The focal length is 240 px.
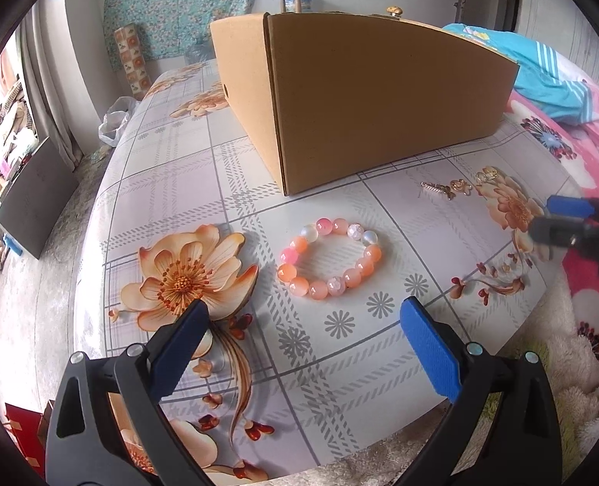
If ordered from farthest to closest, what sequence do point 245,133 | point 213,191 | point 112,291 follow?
point 245,133 → point 213,191 → point 112,291

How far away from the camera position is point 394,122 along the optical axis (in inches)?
5.40

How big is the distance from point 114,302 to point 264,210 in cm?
11.9

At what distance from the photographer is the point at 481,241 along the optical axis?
133 mm

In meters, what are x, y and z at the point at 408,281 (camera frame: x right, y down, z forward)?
(0.061, 0.022, 0.122)

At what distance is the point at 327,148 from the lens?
136 mm

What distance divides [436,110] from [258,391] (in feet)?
0.713

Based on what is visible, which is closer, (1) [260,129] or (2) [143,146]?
(1) [260,129]

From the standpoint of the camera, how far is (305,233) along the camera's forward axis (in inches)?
5.37

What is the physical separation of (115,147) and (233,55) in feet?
5.136

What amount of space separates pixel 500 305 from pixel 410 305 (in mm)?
77

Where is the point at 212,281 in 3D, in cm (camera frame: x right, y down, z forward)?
(-4.8, 2.2, 12.5)

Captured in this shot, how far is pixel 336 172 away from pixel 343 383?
13.0 centimetres

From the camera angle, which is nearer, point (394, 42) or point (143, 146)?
point (394, 42)

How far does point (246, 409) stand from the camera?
8.9cm

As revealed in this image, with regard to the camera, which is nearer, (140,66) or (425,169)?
(425,169)

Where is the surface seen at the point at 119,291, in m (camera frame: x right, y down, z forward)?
(-0.114, 0.032, 0.117)

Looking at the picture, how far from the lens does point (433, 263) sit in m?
0.127

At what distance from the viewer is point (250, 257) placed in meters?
0.135

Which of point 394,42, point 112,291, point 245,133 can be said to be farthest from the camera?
point 245,133

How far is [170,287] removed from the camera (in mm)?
121

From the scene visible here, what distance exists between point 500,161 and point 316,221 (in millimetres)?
233

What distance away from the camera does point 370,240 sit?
5.20 inches
